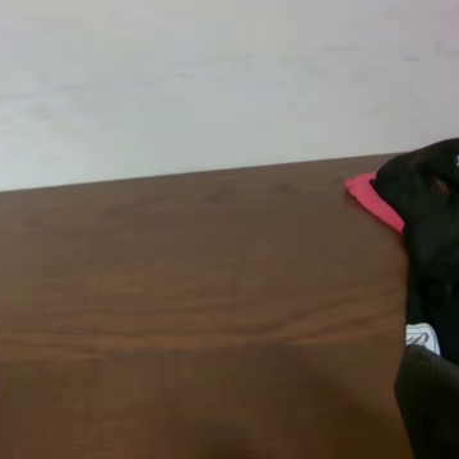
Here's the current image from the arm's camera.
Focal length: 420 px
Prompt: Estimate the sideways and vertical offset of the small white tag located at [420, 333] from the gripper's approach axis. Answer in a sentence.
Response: Move 16.6 centimeters to the right and 12.3 centimeters down.

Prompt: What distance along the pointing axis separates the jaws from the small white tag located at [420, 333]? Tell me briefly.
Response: 17.0 centimeters from the fingertips.

